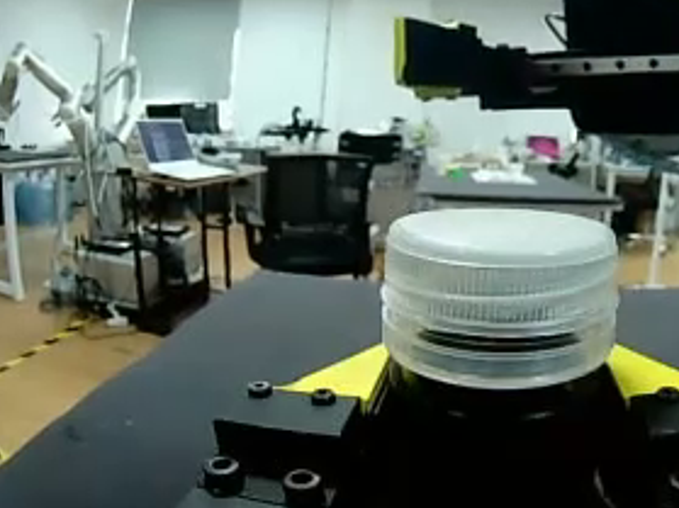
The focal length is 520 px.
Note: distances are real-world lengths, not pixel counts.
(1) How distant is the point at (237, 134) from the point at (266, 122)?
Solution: Around 32.8cm, point to point.
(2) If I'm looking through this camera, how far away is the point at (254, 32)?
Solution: It's about 457.6cm away.
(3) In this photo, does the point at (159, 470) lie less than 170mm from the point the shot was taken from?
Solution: nope
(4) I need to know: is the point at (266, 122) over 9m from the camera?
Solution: nope
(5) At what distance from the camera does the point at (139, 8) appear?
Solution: Maybe 479.3cm.
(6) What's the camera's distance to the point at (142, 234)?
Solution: It's 264.3cm away.
